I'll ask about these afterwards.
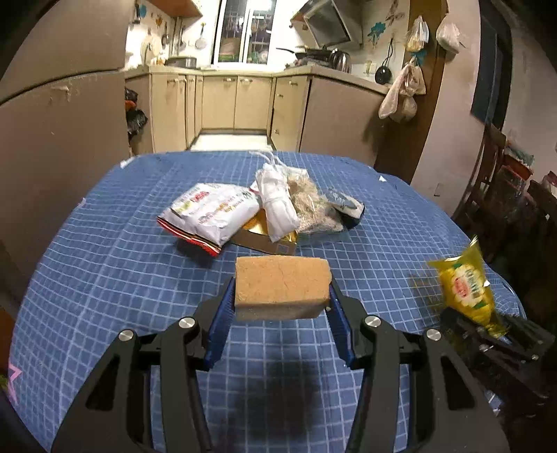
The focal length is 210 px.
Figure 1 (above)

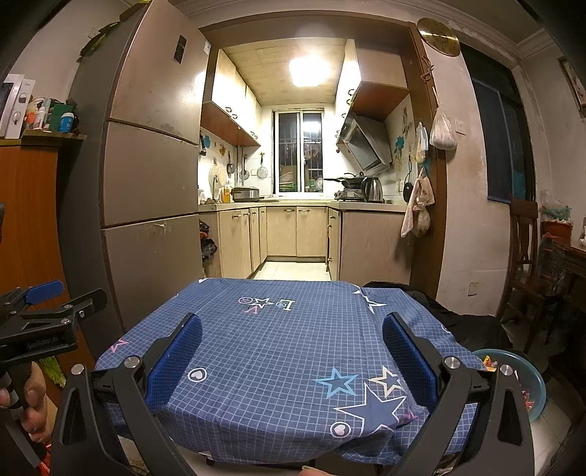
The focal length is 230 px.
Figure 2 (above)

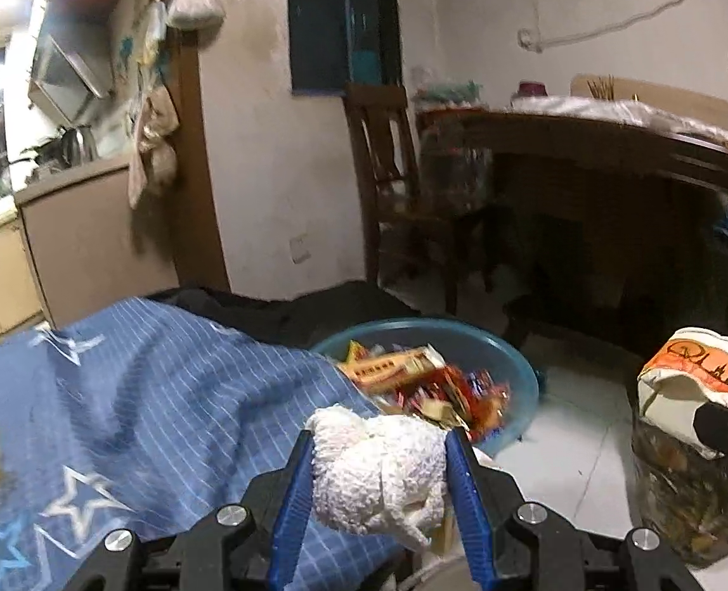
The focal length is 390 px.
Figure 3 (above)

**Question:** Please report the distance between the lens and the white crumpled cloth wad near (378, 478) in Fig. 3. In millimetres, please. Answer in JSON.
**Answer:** {"estimate_mm": 96}

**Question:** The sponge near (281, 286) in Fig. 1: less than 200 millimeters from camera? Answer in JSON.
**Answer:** {"estimate": true}

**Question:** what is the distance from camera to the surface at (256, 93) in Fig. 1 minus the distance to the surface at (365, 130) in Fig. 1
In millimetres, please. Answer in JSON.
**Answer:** {"estimate_mm": 979}

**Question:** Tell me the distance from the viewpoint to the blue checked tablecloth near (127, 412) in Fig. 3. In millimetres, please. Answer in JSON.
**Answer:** {"estimate_mm": 338}

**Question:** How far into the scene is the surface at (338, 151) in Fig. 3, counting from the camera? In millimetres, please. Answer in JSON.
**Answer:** {"estimate_mm": 1450}

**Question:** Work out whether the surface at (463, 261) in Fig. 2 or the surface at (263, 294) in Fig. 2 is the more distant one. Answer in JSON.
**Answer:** {"estimate": "surface at (463, 261) in Fig. 2"}

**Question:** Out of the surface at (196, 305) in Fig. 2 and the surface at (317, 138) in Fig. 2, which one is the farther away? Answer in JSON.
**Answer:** {"estimate": "surface at (317, 138) in Fig. 2"}

